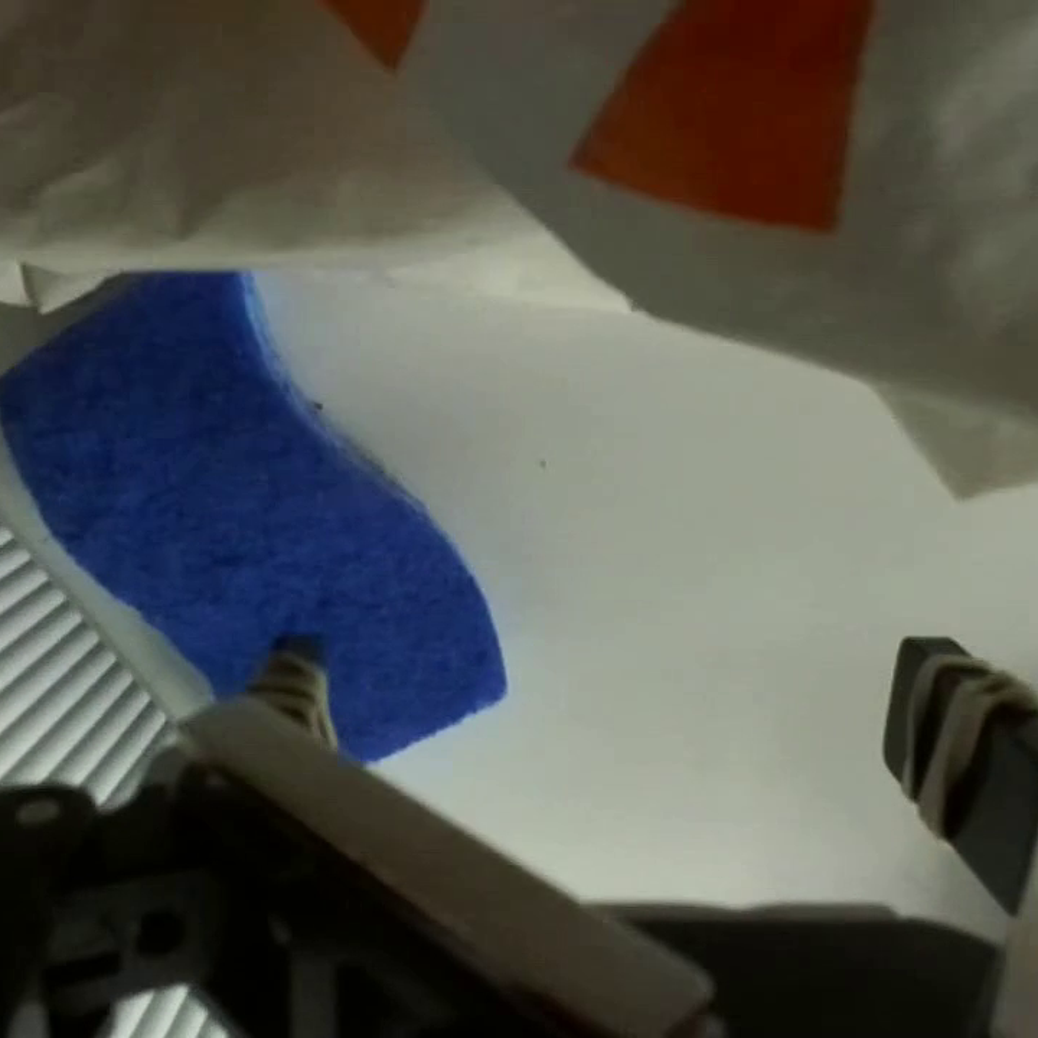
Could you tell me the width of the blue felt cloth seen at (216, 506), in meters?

0.058 meters

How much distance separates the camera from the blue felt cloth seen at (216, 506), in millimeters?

222 millimeters

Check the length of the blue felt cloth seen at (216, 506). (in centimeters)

11.4 centimeters

